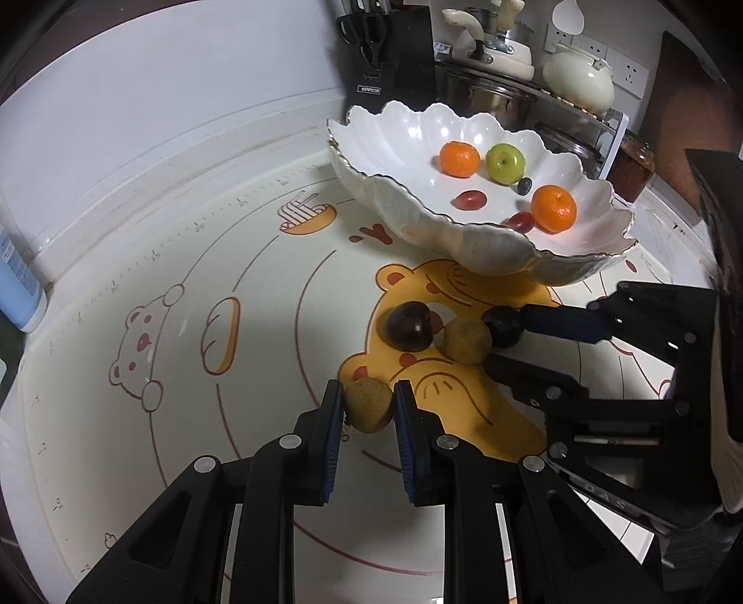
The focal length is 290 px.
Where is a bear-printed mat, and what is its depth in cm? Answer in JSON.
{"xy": [186, 279], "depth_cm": 18.4}
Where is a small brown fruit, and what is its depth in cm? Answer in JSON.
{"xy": [368, 404], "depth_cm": 10.8}
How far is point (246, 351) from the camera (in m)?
0.15
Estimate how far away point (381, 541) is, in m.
0.10
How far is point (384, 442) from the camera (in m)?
0.13
